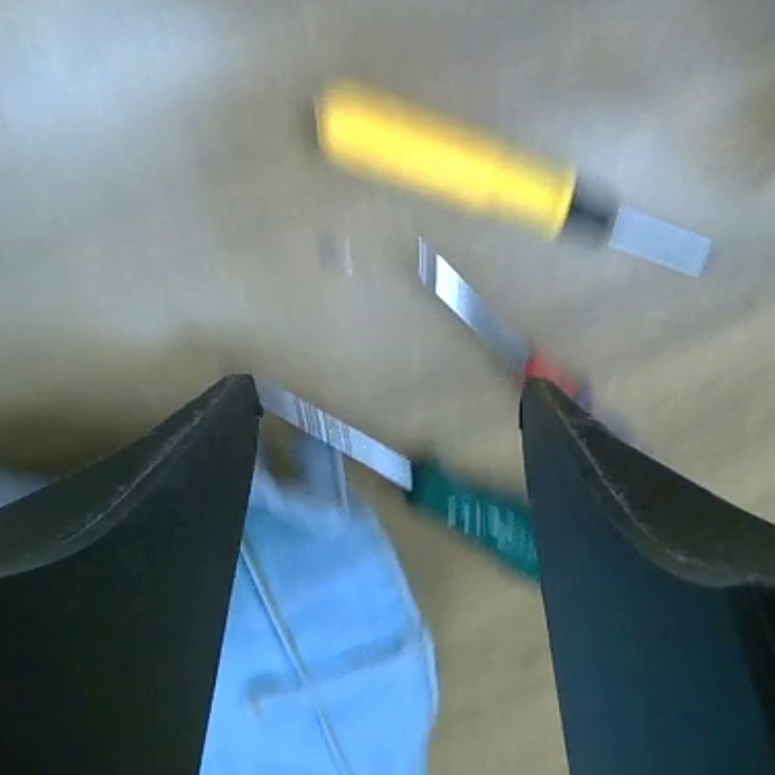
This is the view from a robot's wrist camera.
The green-handled screwdriver at 494,519 is the destination. Which way should the blue cloth at 325,687 be pushed: left or right?
1: left
2: right
Answer: 2: right
Imagine sliding the yellow screwdriver at 377,136 to where the blue cloth at 325,687 is: how far left/right, up/down and forward/back does it go, by the camera's axes?
1: 17 millimeters left; 170 millimeters up; 14 millimeters forward
2: 17 millimeters left; 170 millimeters down; 14 millimeters forward
Answer: 2: 17 millimeters left; 170 millimeters down; 14 millimeters forward
